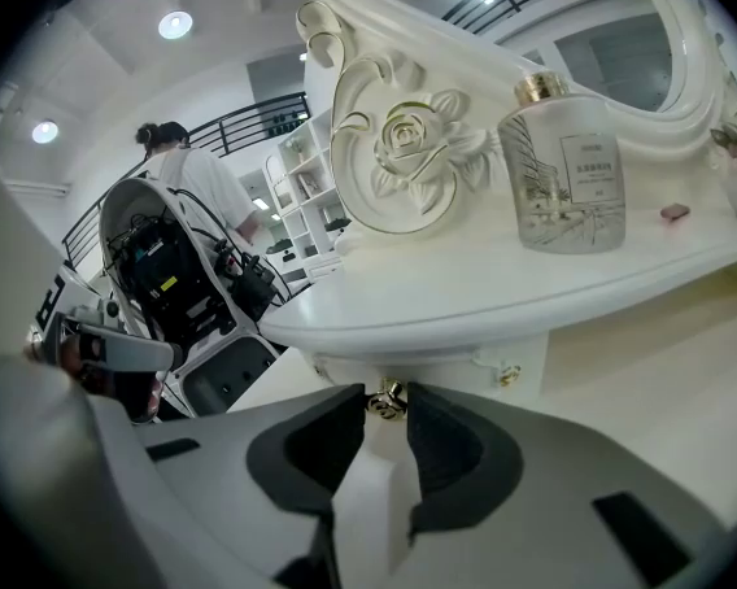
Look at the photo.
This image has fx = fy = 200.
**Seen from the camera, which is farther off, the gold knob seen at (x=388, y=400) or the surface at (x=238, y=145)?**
surface at (x=238, y=145)

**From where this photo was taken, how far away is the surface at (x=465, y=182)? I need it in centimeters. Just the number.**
12.9

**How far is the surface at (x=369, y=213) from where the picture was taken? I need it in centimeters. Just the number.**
17.5

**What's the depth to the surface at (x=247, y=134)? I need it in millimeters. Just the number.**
2512

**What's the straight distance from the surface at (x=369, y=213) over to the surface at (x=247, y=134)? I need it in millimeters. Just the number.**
4114

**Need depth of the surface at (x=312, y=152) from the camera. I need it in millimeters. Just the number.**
1518

